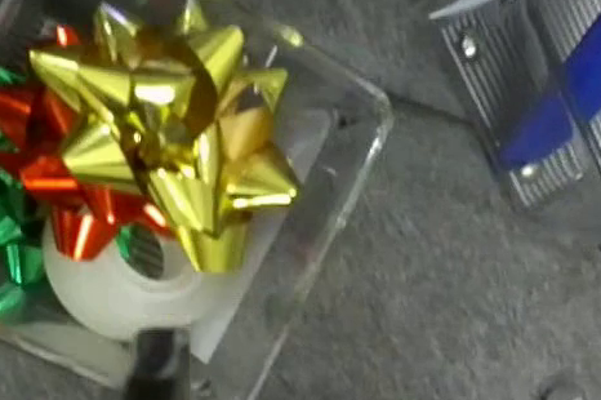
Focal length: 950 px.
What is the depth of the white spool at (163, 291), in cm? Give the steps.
Real size ≈ 5.1 cm
Edge pixels: (52, 285), (232, 295)
Size in pixels = √((232 - 52)² + (295 - 285)²) = 180 px
Depth = focal length × real size / size in pixels = 950 × 5.1 / 180 = 26.9 cm
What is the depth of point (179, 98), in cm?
22.1
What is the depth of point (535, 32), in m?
0.32
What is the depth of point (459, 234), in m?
0.34
